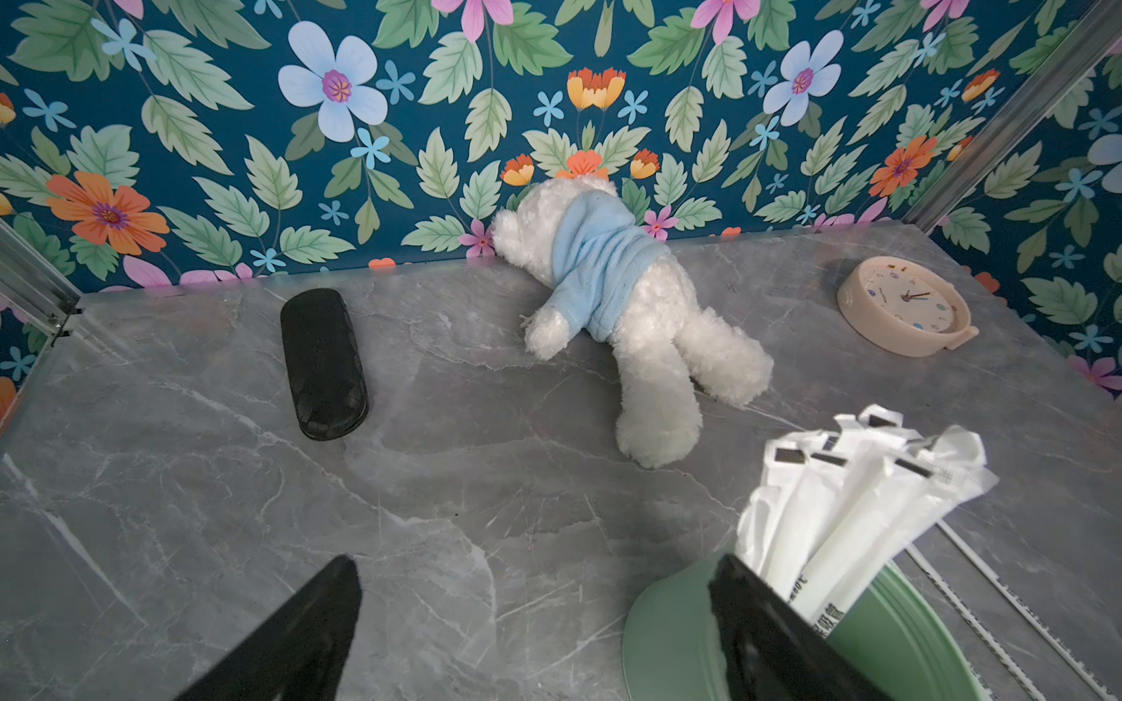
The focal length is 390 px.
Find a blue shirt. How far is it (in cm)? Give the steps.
Pixel: (605, 252)
Edges: (559, 312), (631, 213)
Apparent size = sqrt((631 - 559)**2 + (312 - 213)**2) = 122 px
Real size ~ 11.8 cm
Depth = focal length * real size / apparent size = 390 * 11.8 / 122 = 37.7 cm
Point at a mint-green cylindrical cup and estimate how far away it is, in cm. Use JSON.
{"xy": [890, 636], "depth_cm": 18.2}
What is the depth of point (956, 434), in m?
0.15
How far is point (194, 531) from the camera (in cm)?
30.7
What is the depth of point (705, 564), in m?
0.23
